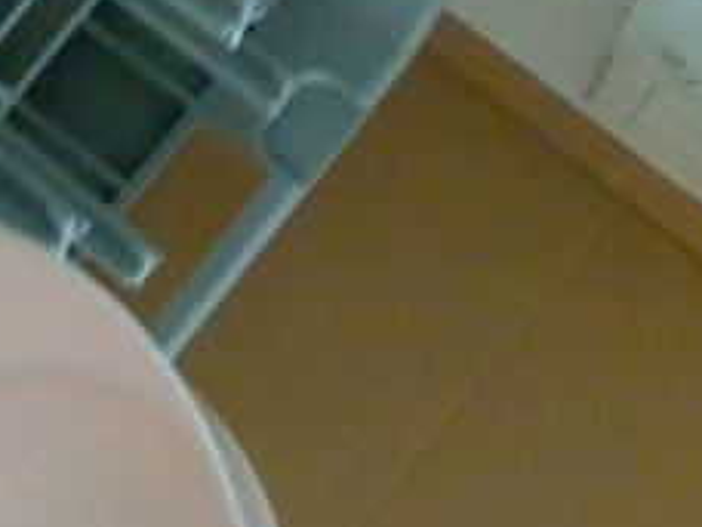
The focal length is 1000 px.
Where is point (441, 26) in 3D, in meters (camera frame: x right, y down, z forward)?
(0.040, -0.106, 0.447)

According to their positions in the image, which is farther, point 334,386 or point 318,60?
point 334,386

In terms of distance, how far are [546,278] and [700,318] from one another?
7.0cm

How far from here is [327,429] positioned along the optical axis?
0.444 meters

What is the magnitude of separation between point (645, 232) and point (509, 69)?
9.6 centimetres

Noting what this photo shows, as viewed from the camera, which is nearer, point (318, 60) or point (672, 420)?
point (318, 60)

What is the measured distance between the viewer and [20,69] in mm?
286

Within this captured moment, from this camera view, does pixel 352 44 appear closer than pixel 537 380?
Yes

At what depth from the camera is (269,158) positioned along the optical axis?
0.953 ft

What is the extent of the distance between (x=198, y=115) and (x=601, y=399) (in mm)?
239

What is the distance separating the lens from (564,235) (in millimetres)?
453

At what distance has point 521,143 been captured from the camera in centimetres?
45.9

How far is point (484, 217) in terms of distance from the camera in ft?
1.493

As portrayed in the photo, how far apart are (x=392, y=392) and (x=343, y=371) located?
0.024 metres

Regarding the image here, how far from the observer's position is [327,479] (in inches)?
17.35

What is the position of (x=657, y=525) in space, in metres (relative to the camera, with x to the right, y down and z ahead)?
(0.132, 0.113, 0.434)

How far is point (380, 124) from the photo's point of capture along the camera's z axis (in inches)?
18.19

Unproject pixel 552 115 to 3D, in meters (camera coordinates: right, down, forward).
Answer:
(0.089, -0.065, 0.442)

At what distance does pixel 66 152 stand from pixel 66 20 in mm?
38

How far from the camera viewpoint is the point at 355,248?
455 millimetres

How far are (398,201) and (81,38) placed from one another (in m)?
0.194
